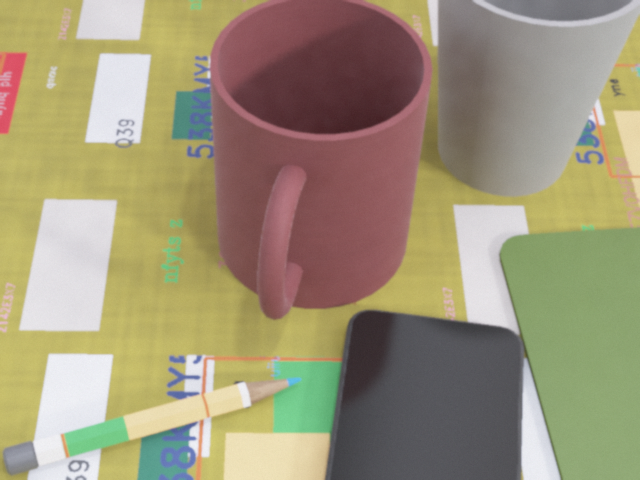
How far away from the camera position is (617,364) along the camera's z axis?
0.455m

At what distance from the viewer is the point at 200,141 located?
0.533 meters

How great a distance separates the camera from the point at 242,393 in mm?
431

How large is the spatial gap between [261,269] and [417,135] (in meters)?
0.081

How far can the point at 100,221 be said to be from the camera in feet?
1.634

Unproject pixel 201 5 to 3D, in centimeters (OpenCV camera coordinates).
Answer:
(-6.3, -12.5, 60.0)

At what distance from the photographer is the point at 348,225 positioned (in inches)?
17.05

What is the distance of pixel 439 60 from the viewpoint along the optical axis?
48.9 cm

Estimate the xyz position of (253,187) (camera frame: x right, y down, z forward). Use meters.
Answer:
(-0.025, -0.020, 0.426)

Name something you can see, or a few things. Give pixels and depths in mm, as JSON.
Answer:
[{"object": "mug", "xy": [330, 175], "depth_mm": 410}]

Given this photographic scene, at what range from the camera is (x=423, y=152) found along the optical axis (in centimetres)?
53.4

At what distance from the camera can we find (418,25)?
1.955ft

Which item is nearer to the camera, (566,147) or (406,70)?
(406,70)

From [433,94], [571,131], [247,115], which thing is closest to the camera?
[247,115]

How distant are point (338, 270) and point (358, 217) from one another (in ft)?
0.101

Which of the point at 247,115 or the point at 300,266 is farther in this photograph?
the point at 300,266

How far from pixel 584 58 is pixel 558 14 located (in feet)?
0.244
